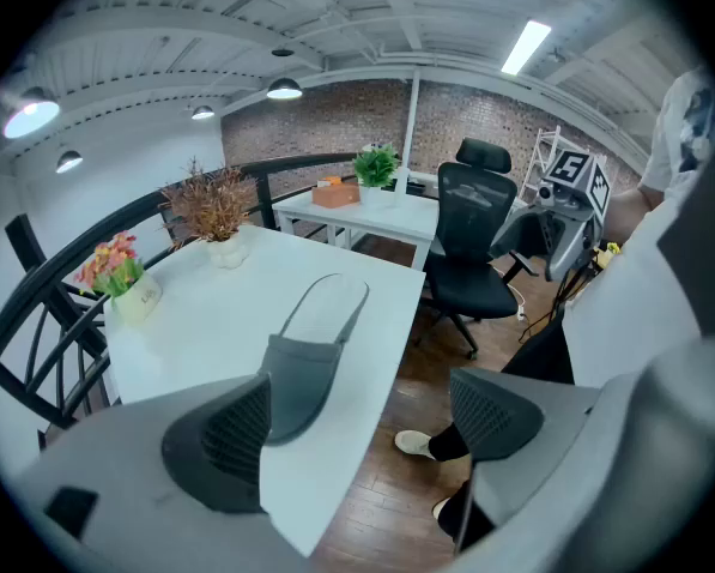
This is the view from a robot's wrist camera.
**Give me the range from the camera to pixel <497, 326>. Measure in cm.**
131.2 cm

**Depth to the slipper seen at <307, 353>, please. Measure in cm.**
26.8 cm

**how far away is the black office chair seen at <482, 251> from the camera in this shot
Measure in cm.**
107.1 cm

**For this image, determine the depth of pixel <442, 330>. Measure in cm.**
128.2 cm

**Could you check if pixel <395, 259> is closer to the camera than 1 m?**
no

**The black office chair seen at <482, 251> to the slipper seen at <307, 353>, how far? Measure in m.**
1.268 m

